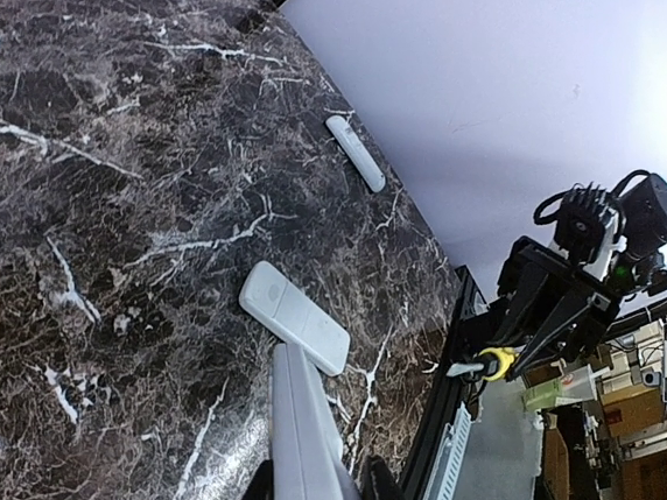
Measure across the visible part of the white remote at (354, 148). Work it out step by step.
Actual size ≈ 14.2 cm
Opposite edges: (332, 116), (382, 188)
Size in the image = sqrt((382 - 332)^2 + (188 - 116)^2) = 88 px
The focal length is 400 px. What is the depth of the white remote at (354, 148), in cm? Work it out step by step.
Depth = focal length * actual size / size in the image = 400 * 14.2 / 88 = 64.5 cm
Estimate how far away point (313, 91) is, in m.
0.64
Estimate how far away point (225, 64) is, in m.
0.48
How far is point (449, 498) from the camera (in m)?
0.47
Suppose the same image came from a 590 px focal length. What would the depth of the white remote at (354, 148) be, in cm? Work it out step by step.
Depth = focal length * actual size / size in the image = 590 * 14.2 / 88 = 95.2 cm
